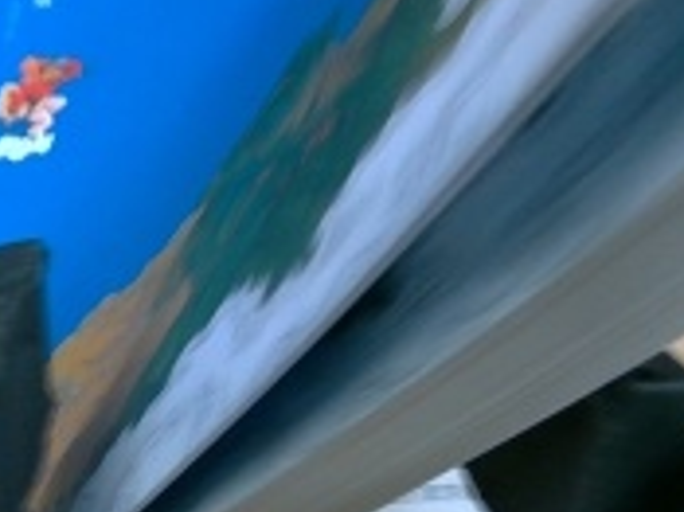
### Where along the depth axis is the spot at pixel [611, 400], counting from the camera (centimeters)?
7.6 centimeters

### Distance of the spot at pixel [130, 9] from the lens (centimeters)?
20.4 centimeters

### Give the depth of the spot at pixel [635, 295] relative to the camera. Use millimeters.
73 millimeters

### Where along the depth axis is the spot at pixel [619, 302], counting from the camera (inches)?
2.9 inches

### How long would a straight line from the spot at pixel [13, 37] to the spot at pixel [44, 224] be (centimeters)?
6.2 centimeters

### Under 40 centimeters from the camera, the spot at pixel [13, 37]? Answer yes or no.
yes

